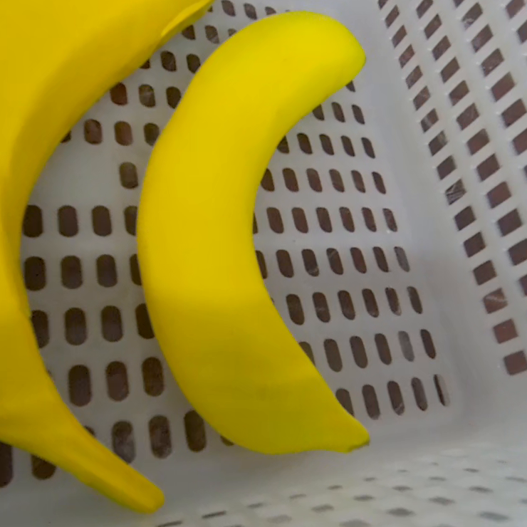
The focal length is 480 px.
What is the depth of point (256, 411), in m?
0.134
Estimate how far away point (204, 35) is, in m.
0.188
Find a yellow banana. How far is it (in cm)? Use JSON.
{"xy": [249, 379], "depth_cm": 13.2}
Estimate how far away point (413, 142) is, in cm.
19.5
